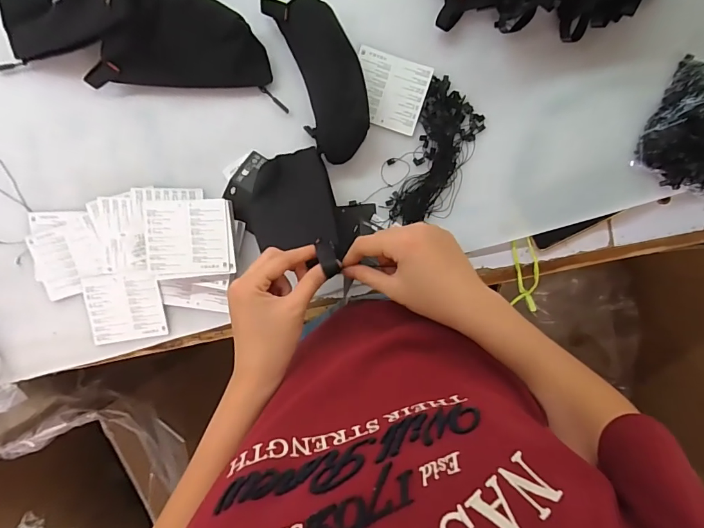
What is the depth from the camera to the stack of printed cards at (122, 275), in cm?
50.6
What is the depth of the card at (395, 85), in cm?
52.0
